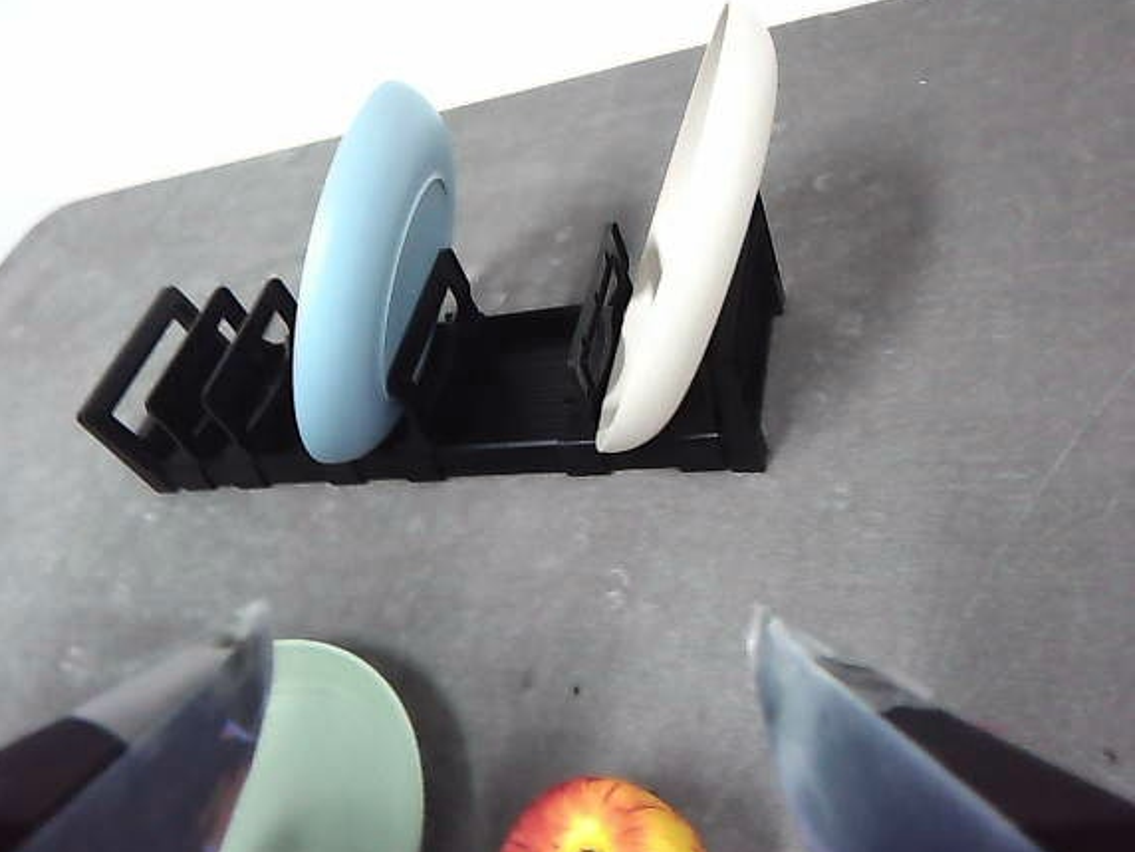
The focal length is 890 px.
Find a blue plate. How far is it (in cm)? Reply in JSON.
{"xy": [372, 265], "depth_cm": 39.2}
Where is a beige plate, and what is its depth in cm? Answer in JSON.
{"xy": [701, 229], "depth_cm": 31.0}
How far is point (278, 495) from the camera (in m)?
0.556
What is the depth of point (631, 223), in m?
0.591
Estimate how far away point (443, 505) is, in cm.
49.8
